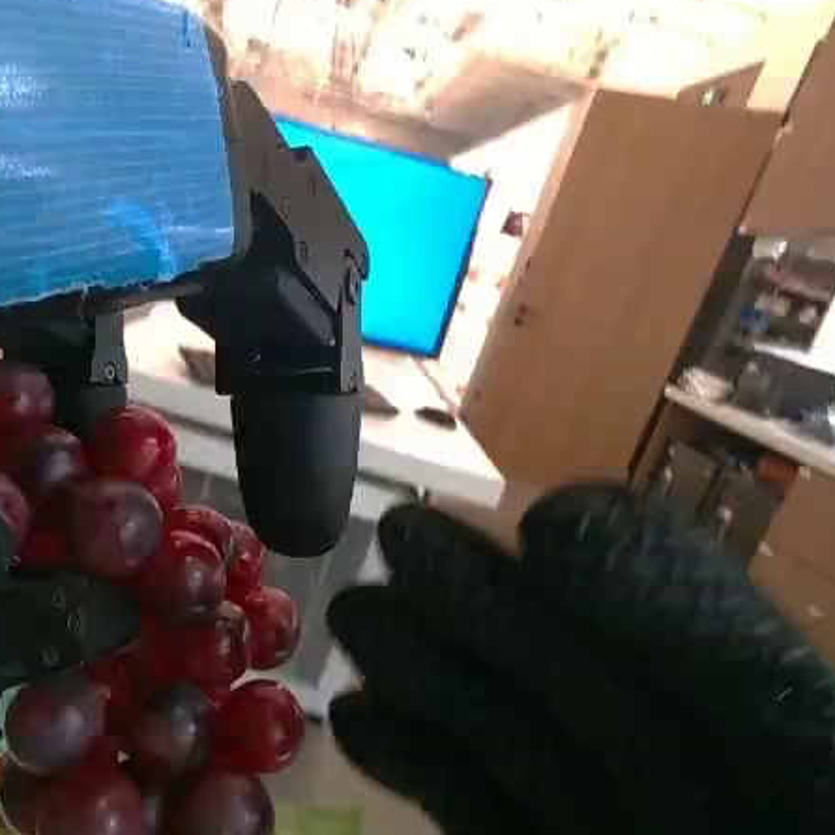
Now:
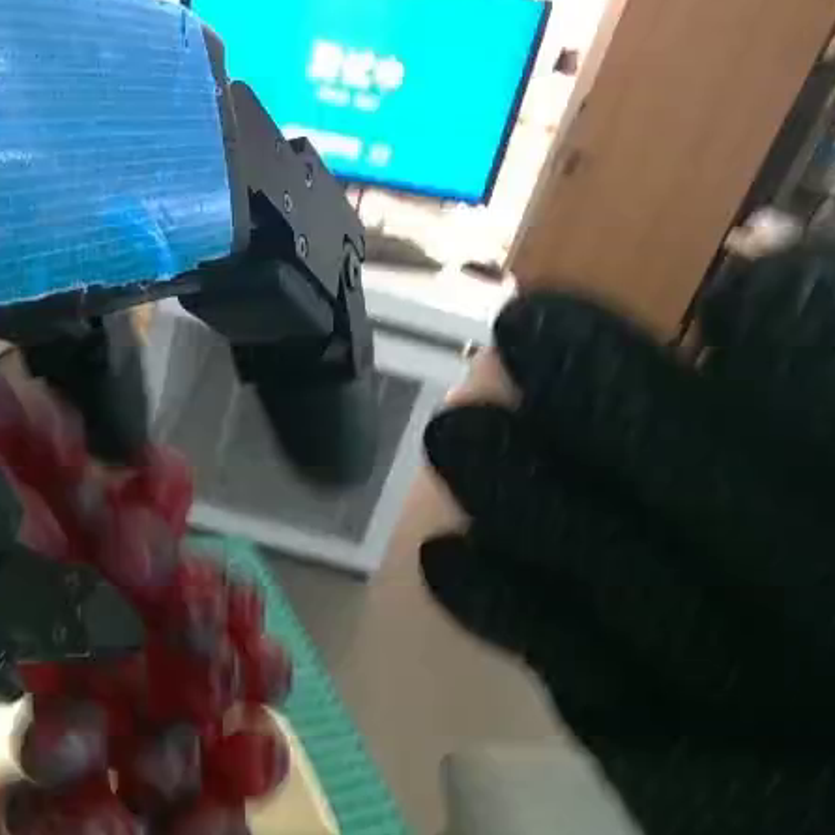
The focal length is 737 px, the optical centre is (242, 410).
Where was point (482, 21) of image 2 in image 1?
[432, 195]
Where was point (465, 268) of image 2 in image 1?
[418, 414]
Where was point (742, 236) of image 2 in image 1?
[678, 390]
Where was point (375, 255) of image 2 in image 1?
hidden
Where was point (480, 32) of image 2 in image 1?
[430, 205]
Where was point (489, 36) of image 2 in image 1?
[438, 208]
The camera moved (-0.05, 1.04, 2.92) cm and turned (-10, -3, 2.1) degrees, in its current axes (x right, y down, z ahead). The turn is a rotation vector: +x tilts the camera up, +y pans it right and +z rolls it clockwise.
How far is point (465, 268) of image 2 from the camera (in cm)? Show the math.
In image 1: (418, 414)
Lens distortion: small
Corrected for the turn = (418, 414) rotated by (10, 3, -2.1) degrees = (460, 276)
Disparity in y = 276 - 268 = 8 px, too small to triangulate
Depth ≈ 139.8 cm
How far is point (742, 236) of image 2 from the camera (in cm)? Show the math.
In image 1: (678, 390)
Lens distortion: small
Corrected for the turn = (678, 390) rotated by (10, 3, -2.1) degrees = (739, 239)
Disparity in x = 739 - 742 = -3 px, too small to triangulate
Depth ≈ 287.7 cm
